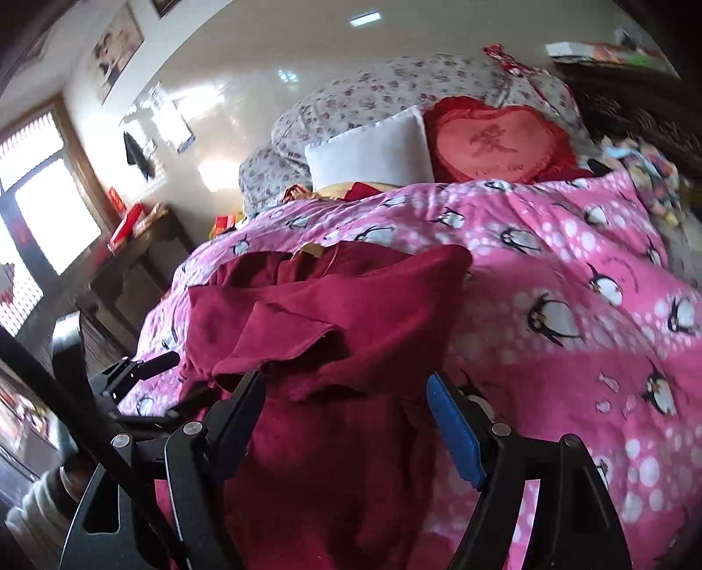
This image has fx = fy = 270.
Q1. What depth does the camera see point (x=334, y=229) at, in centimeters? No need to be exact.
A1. Point (x=334, y=229) sits about 45 centimeters away.

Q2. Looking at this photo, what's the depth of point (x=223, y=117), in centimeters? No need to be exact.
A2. The depth is 107 centimeters.

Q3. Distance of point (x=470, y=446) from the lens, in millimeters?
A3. 68 millimeters.

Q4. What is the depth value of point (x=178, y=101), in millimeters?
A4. Looks like 1015 millimeters.

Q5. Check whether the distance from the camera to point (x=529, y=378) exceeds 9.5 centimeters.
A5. Yes

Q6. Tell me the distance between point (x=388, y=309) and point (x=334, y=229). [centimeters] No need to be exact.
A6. My estimate is 29 centimeters.

